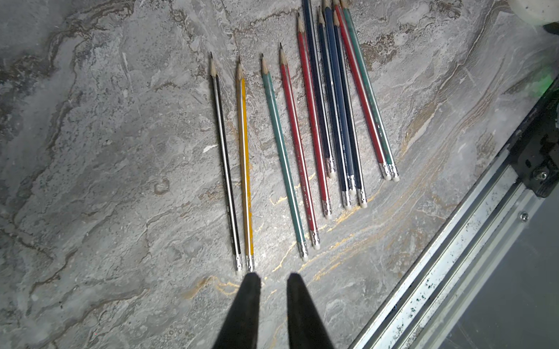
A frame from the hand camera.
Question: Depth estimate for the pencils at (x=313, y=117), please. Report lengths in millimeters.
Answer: 227 mm

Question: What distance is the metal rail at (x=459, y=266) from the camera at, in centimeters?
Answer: 29.5 cm

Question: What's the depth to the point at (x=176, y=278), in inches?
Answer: 8.7 in

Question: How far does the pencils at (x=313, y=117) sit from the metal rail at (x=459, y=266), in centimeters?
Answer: 24.3 cm

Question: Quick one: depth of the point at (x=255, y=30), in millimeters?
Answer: 208 mm

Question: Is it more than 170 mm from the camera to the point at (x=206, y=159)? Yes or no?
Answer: yes

